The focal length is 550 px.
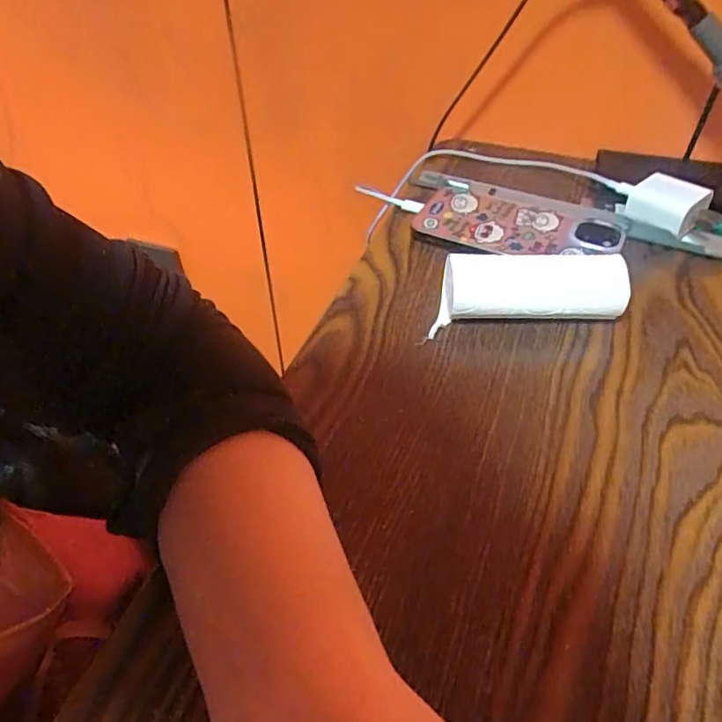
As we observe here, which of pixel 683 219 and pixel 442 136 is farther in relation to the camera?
pixel 442 136

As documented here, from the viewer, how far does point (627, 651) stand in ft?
0.714

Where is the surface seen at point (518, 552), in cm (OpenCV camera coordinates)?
(7.0, 8.5, 24.6)

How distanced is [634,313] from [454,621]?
8.66 inches

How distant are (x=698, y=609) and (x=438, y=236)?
0.271 m

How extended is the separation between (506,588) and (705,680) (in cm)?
7.7

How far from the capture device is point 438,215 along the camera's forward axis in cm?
40.6

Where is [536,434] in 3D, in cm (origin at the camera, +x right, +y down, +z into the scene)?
(9.1, 3.8, 28.6)

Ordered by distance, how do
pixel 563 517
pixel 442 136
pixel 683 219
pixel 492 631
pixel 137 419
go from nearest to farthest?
pixel 492 631
pixel 563 517
pixel 137 419
pixel 683 219
pixel 442 136

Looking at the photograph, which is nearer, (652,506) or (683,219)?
(652,506)

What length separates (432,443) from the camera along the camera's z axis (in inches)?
11.18

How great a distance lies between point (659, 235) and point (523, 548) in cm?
25.9

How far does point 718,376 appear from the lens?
31.2 cm

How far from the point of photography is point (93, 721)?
0.203 m

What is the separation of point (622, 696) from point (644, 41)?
0.446 m

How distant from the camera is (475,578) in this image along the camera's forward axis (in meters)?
0.237

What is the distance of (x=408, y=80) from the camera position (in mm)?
358

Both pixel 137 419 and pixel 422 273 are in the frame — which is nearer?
pixel 137 419

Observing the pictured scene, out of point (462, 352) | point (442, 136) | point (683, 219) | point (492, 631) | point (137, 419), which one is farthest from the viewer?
point (442, 136)

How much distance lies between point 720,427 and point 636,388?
4.4 cm

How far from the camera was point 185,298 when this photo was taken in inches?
11.00

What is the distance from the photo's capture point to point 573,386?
308 mm

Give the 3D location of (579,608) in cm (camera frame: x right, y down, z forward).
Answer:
(9.0, 10.2, 22.8)
